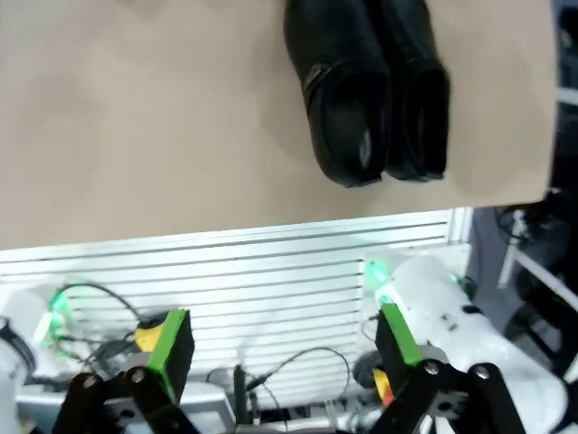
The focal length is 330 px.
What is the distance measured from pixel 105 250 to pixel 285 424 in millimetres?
577

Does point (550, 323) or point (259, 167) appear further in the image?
point (550, 323)

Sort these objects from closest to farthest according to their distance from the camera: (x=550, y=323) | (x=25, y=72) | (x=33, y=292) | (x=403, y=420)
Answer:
(x=403, y=420)
(x=25, y=72)
(x=33, y=292)
(x=550, y=323)

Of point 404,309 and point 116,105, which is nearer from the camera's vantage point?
point 116,105

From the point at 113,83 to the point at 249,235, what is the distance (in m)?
0.328

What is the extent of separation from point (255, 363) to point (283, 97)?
1.798 feet

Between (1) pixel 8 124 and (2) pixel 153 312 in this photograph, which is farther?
(2) pixel 153 312

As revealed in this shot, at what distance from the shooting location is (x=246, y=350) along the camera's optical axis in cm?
65.0

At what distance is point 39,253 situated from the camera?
51.4 centimetres

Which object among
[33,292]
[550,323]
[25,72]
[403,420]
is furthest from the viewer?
[550,323]

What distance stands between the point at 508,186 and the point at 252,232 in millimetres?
430

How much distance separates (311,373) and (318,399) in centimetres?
10.5

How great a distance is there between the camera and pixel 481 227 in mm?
1510

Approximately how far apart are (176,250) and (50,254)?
26.5 centimetres

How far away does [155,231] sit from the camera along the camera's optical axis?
391mm

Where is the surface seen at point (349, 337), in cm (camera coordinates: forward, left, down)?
(67.4, -12.9, 25.7)

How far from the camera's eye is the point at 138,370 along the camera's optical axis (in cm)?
9.3

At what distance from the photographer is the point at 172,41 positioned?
317mm

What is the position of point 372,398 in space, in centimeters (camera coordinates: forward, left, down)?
(73.6, -21.3, 45.7)

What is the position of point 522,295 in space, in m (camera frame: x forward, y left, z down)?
(1.738, -1.511, 0.503)

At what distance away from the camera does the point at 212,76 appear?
1.111 feet

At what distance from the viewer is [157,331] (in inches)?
20.99

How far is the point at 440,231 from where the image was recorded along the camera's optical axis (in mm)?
615
